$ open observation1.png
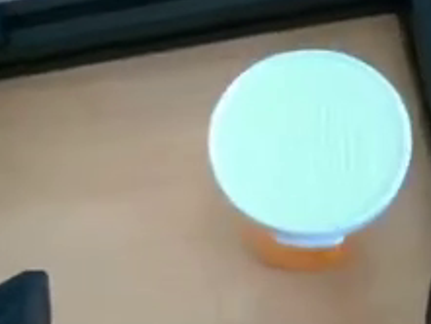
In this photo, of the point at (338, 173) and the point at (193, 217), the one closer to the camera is the point at (338, 173).
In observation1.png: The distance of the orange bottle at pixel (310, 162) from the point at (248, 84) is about 2.4 cm.
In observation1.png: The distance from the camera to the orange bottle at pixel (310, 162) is 14.3 cm.
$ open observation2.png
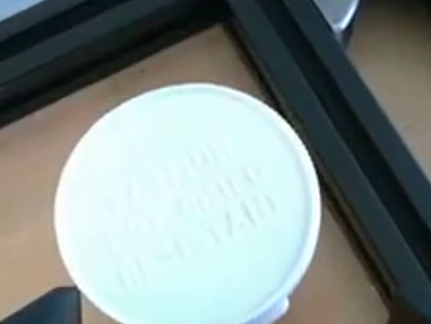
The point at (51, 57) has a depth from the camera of 17.3 cm.
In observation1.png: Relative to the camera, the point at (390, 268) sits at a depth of 19.7 cm.
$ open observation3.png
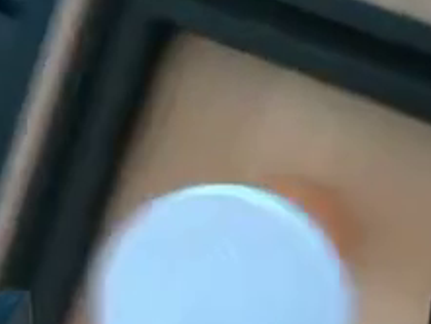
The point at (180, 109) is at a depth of 17.9 cm.
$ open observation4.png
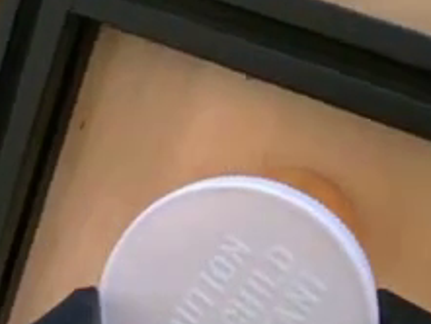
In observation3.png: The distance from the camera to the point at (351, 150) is 16.7 cm.
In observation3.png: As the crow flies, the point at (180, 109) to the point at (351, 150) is 4.9 cm.
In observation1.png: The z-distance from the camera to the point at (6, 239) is 21.3 cm.
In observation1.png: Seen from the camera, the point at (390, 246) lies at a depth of 19.9 cm.
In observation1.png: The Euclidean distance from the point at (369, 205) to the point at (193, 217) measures 8.2 cm.
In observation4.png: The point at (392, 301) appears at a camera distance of 10.1 cm.
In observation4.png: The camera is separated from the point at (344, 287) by 9.1 cm.
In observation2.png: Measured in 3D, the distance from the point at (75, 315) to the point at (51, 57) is 9.8 cm.
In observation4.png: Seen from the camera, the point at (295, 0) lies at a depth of 13.8 cm.
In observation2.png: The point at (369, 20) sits 19.3 cm from the camera.
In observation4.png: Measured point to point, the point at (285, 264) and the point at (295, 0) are 6.8 cm apart.
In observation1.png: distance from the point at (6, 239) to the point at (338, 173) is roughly 12.5 cm
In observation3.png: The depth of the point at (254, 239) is 10.7 cm.
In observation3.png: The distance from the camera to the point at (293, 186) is 17.1 cm.
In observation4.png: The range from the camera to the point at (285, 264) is 9.2 cm.
